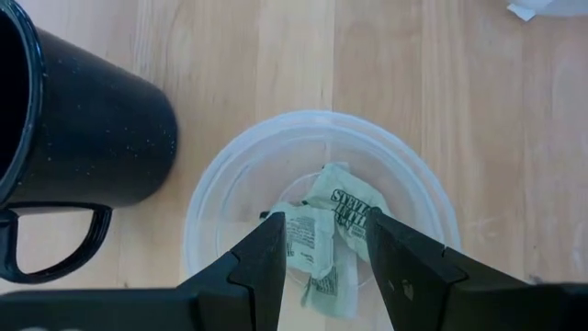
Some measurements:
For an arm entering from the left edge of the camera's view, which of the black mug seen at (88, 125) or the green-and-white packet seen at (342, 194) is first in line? the black mug
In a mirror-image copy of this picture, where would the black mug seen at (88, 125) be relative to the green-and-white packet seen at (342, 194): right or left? right
